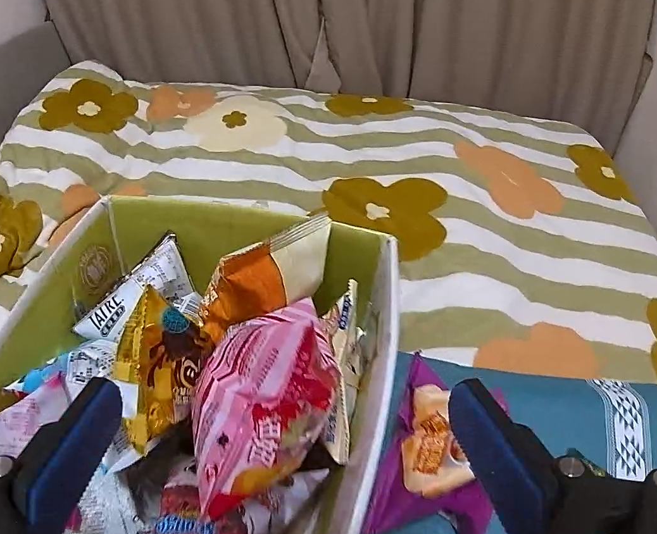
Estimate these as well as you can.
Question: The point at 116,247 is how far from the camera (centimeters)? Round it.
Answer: 32

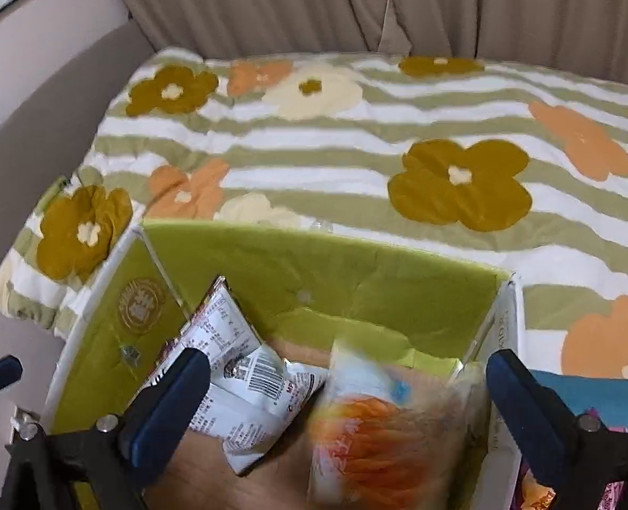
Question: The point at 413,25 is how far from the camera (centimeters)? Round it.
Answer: 89

